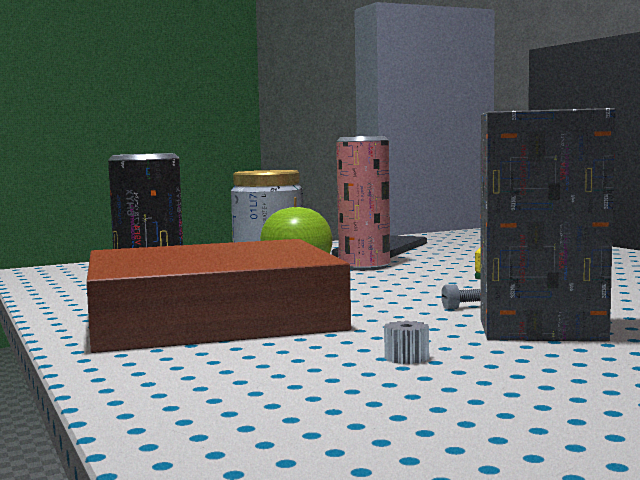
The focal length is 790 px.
What's the distance from my viewpoint to the can at [363, 202]? I need it in centimeters. -> Approx. 78.7 cm.
Need to know the nearer one: the box at [547, 224] or the spot at [341, 133]. -> The box at [547, 224].
What's the camera depth reading for the gear at [406, 342]? I need it in centimeters. -> Approx. 46.8 cm.
